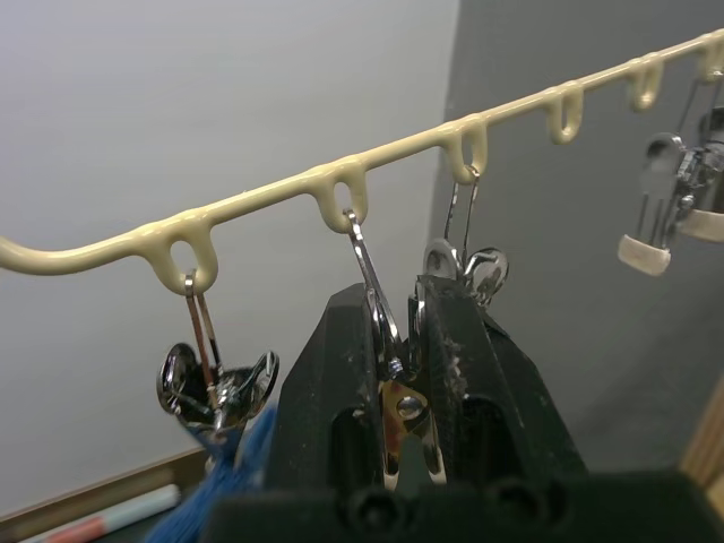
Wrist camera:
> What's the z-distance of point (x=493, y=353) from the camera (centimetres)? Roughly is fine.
roughly 7 centimetres
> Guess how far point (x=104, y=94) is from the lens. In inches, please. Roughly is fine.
roughly 24 inches
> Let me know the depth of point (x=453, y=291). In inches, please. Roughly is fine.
roughly 3 inches
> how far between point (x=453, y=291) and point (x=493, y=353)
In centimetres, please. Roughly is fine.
roughly 2 centimetres
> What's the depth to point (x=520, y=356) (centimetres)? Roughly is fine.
roughly 7 centimetres
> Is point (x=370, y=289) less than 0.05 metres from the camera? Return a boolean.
false
